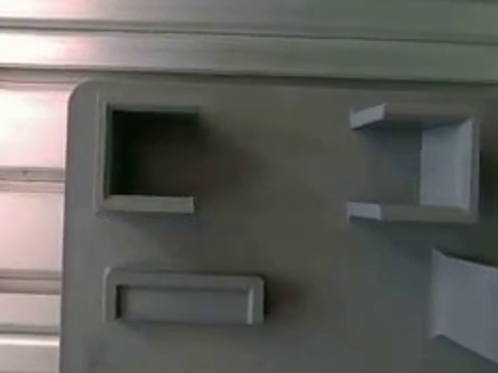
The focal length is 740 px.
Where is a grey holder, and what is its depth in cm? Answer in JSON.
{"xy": [428, 141], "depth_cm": 27.3}
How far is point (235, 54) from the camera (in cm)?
28.7
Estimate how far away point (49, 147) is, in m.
0.288
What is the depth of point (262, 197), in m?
0.281
